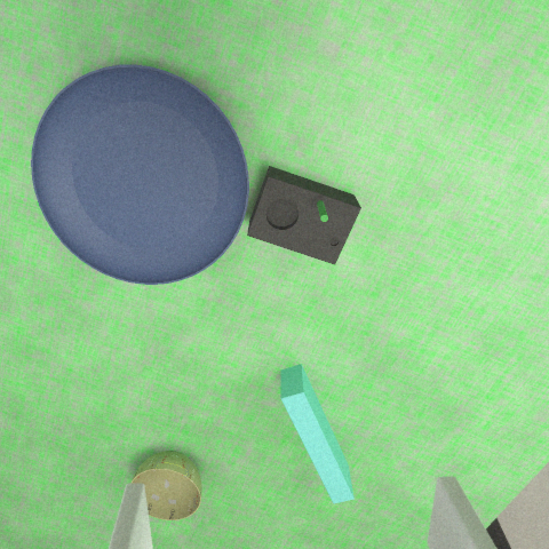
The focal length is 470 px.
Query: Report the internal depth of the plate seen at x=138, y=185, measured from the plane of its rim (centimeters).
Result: ~2.1 cm
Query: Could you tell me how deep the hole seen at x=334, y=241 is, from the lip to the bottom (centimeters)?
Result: ~0.4 cm
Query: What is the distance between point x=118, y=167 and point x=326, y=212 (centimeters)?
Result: ~20.9 cm
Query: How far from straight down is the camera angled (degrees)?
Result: ~25°
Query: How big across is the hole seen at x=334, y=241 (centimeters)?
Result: ~0.9 cm
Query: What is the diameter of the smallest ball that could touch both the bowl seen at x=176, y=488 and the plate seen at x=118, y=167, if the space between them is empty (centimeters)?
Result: ~24.0 cm
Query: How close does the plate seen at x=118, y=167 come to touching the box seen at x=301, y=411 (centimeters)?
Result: ~16.0 cm
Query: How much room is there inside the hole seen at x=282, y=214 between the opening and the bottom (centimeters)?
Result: ~0.9 cm
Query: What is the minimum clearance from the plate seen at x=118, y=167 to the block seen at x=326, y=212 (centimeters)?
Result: ~0.7 cm
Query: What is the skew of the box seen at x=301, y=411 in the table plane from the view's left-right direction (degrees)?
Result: ~68°
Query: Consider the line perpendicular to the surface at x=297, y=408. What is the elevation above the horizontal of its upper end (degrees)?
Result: ~90°
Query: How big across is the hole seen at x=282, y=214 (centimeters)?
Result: ~3.0 cm
